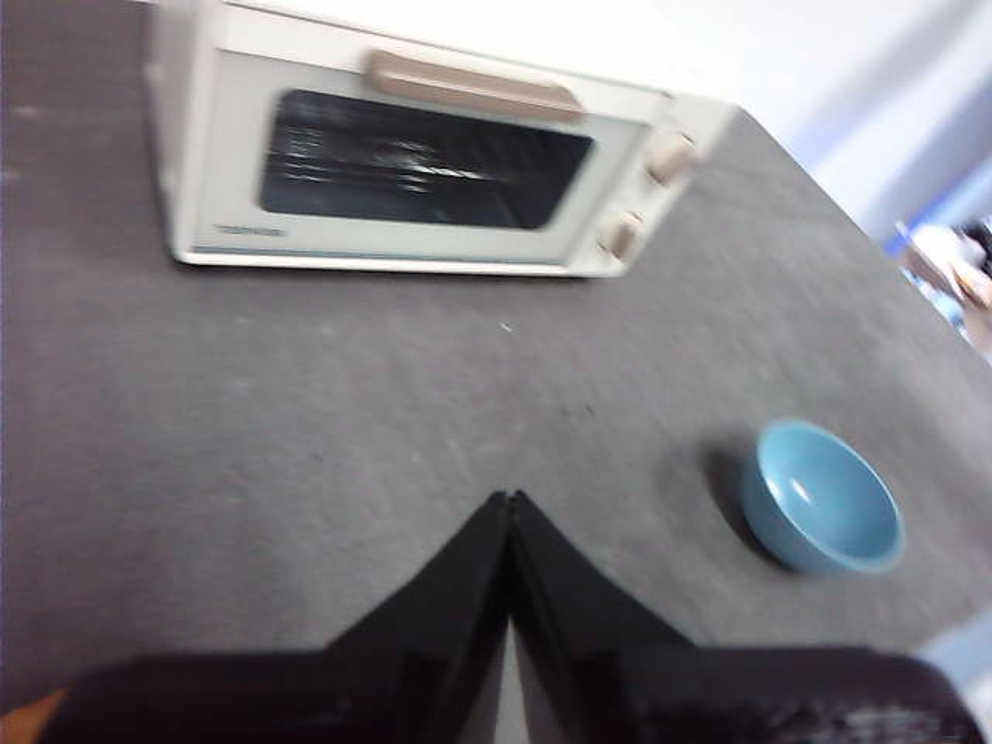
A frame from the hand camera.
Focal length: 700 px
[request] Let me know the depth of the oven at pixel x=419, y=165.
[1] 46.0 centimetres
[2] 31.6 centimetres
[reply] 1
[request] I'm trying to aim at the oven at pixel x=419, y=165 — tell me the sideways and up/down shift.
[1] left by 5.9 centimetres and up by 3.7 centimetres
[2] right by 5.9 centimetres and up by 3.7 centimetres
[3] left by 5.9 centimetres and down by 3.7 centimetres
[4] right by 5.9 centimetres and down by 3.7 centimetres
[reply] 1
